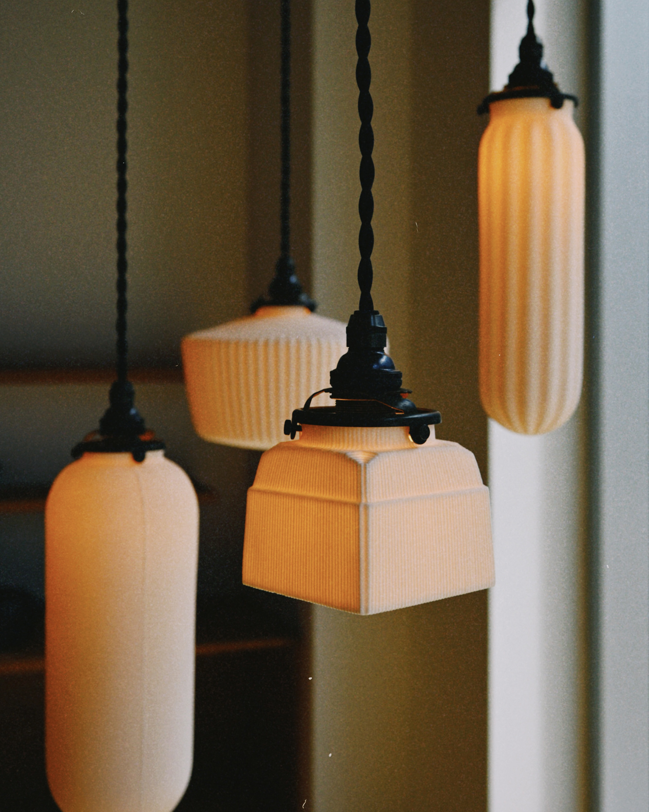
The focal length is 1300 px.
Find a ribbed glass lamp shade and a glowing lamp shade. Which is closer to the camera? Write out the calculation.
Ribbed glass lamp shade: at (531, 265), depth ≈ 97.7 cm
Glowing lamp shade: at (367, 519), depth ≈ 76.0 cm
Compare the depths: 76.0 < 97.7
Answer: glowing lamp shade
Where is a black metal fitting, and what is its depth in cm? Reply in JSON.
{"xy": [365, 386], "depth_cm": 82.4}
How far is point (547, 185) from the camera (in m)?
0.983
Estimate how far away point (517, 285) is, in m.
0.981
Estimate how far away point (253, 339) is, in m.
1.275
